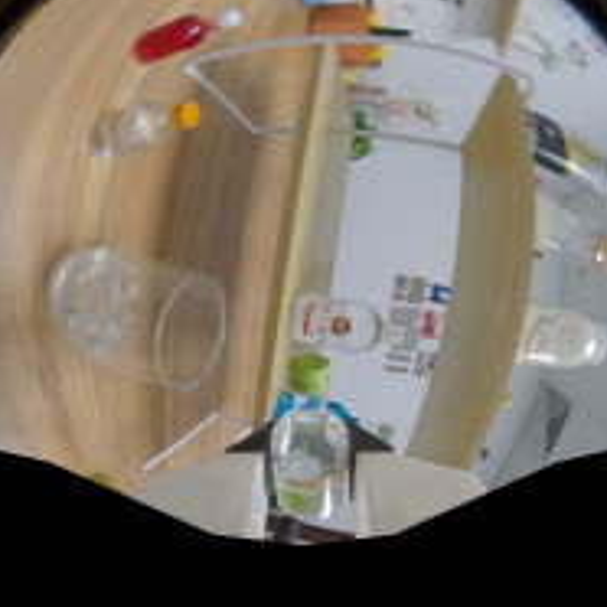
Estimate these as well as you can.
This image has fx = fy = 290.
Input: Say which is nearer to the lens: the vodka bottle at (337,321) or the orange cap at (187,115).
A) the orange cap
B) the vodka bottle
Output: A
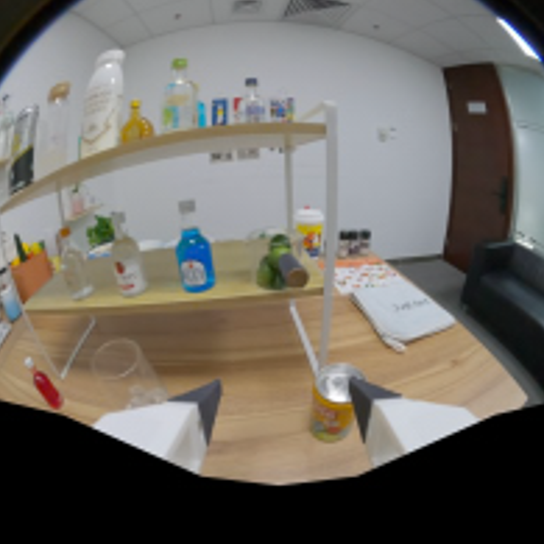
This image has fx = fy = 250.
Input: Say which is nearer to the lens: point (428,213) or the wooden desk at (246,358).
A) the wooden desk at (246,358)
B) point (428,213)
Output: A
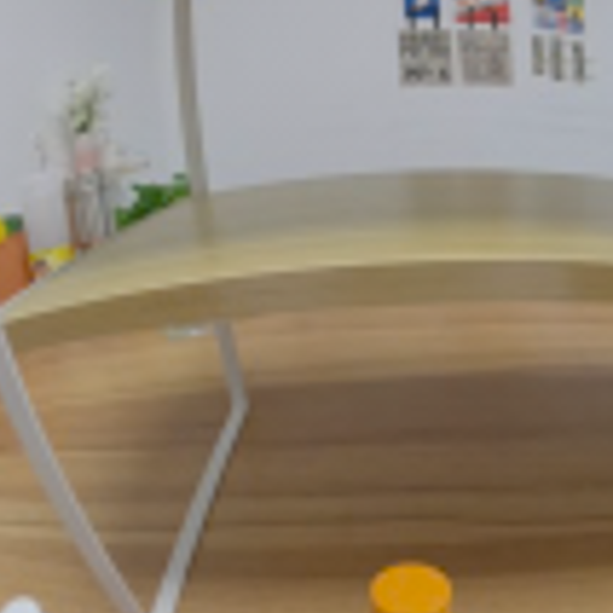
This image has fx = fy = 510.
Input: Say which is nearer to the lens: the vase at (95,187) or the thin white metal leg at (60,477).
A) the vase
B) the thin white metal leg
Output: B
